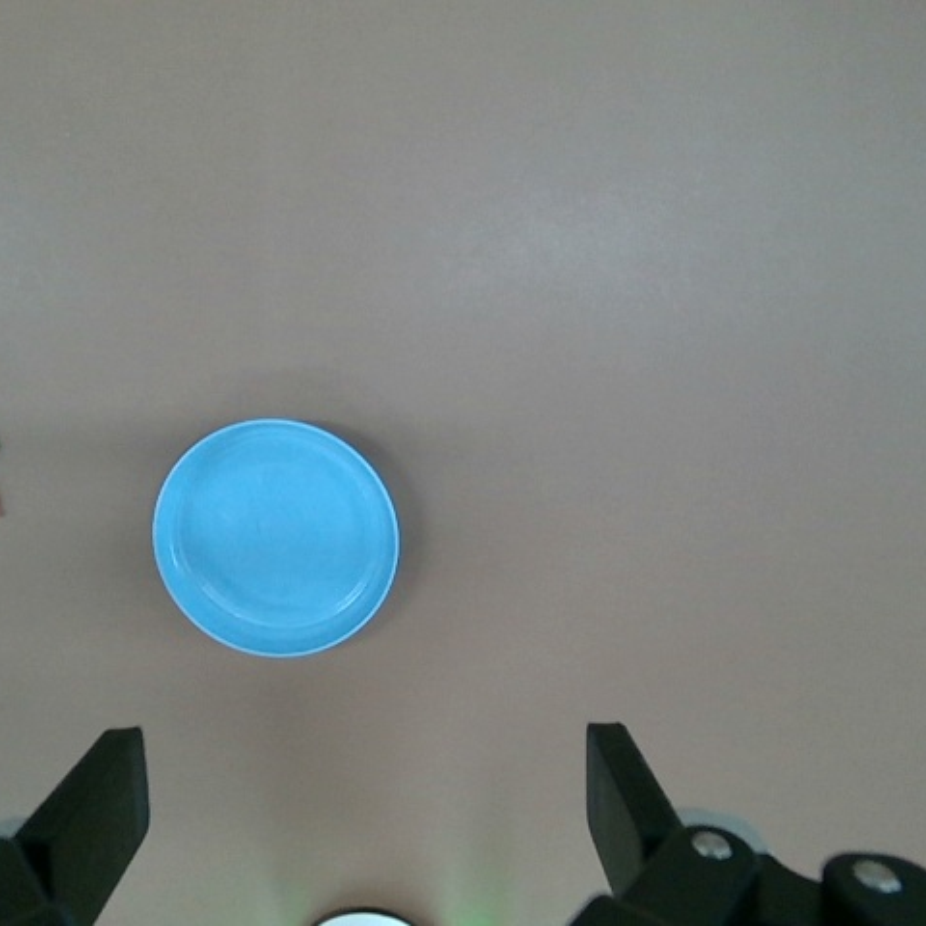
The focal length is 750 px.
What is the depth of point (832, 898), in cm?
9.5
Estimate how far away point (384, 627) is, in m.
0.633
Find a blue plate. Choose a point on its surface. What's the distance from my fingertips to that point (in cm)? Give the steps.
Where the fingertips would meet: at (366, 737), depth ≈ 16.4 cm
Blue plate: at (274, 537), depth ≈ 61.8 cm
Forward = object depth - fingertip depth = 61.8 - 16.4 = 45.4 cm
Right of the fingertips ≈ -10.5 cm
Down from the fingertips ≈ -0.1 cm
Distance = sqrt(forward^2 + right^2 + down^2) = sqrt(45.4^2 + (-10.5)^2 + (-0.1)^2) = 46.6 cm
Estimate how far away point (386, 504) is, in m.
0.587
